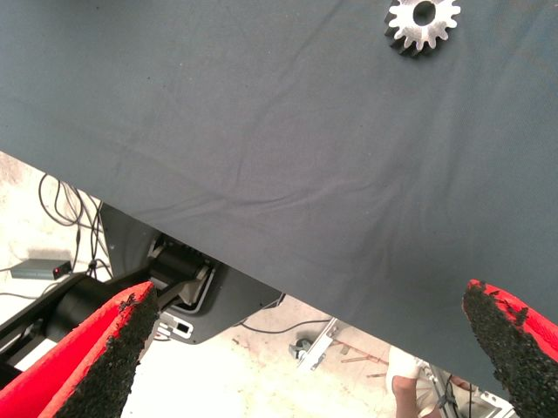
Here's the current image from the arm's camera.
The larger gear located at (423,25) has a depth from the camera of 25.9 centimetres.
The distance between the lens and point (248,146) is 32.2 centimetres.
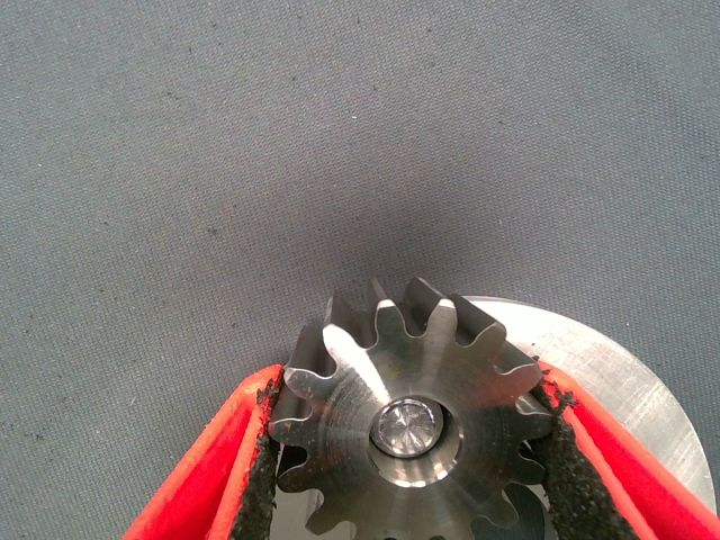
The pin located at (408,431) has a depth from the camera of 7.6 centimetres.
The distance between the lens and the round silver plate located at (612,376) is 10.8 centimetres.
